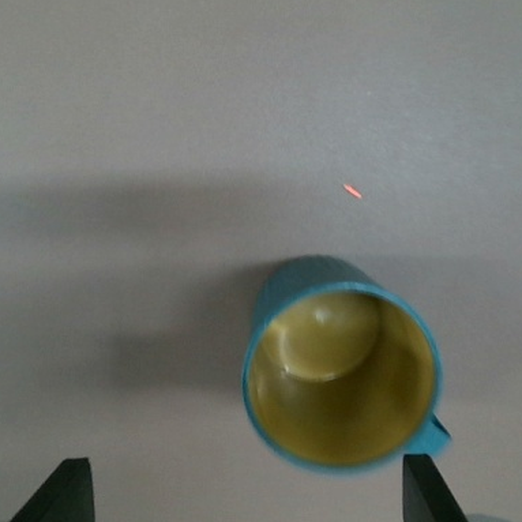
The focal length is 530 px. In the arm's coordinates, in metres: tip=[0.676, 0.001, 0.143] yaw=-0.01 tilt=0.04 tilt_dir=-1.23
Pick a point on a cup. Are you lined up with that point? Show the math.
Cup: pixel (341, 378)
Where the gripper would land: (254, 390)
Offset right in the image ≈ 0.048 m
Offset up in the image ≈ -0.024 m, after correcting for the viewing angle (in raw pixels, the point is above the landing spot)
Image right, in the arm's axes = (cos(yaw), sin(yaw)) = (cos(-0.01), sin(-0.01)) = (1.000, -0.010)
Image up, in the arm's axes = (-sin(yaw), cos(yaw)) = (0.010, 1.000)
Move = offset right × image right + offset up × image up = 0.048 × (1.000, -0.010) + (-0.024) × (0.010, 1.000) = (0.048, -0.024) m
New position = tip + move = (0.676, 0.001) + (0.048, -0.024) = (0.724, -0.023) m
Distance to move = √(0.048² + (-0.024)²) = 0.054 m
Lined up (within 0.02 m)? 0.054 ≥ 0.02, so no
